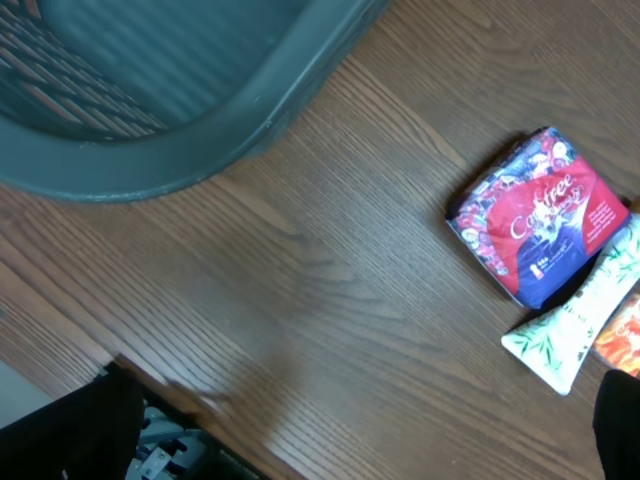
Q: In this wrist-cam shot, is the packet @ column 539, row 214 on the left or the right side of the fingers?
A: Right.
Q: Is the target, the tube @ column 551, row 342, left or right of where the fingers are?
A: Right.
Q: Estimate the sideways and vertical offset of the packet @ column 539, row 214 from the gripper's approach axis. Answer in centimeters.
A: 15.5 centimetres right, 7.4 centimetres down.
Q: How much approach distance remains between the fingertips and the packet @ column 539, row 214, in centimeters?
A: Approximately 28.1 centimetres.
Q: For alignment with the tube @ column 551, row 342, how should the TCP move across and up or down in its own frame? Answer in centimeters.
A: 17.7 centimetres right, 19.0 centimetres down.
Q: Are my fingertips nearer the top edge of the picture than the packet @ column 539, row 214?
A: No.
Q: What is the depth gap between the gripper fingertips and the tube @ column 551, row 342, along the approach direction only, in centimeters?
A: Approximately 25.1 centimetres.
